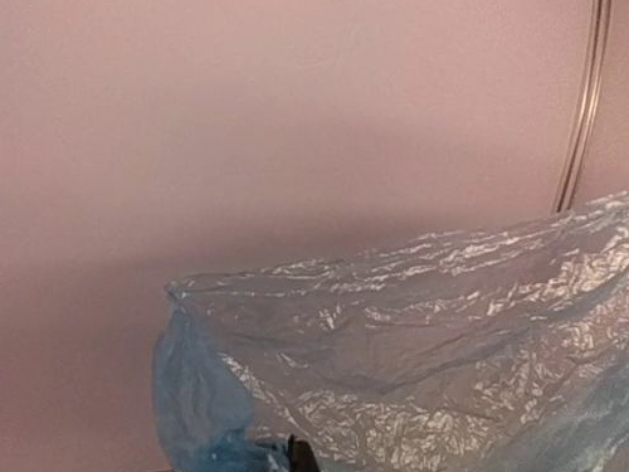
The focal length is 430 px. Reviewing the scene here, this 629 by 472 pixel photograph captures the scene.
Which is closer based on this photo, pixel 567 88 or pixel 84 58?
pixel 84 58

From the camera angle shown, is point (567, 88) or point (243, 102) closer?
point (243, 102)

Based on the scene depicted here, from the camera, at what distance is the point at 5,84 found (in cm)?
28.4

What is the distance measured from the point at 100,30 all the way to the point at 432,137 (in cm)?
41.2

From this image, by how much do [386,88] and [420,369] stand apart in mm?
368

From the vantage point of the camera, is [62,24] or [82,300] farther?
[82,300]

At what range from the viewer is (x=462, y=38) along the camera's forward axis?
20.00 inches

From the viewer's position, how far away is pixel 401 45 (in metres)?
0.467

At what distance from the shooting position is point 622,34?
61.6 cm

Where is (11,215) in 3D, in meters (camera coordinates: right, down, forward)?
(-0.276, -0.020, 0.325)

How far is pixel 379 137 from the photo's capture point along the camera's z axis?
0.499m

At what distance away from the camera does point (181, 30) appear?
0.347 meters

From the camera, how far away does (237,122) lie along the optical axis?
1.338 ft

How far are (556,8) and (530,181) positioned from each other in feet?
1.022

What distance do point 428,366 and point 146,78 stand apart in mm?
328

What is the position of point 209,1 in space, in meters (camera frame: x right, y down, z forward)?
(-0.094, -0.217, 0.348)

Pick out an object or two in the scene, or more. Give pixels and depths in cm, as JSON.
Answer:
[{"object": "bag", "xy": [448, 361], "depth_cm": 20.1}]

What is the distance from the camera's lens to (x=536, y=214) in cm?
74.1
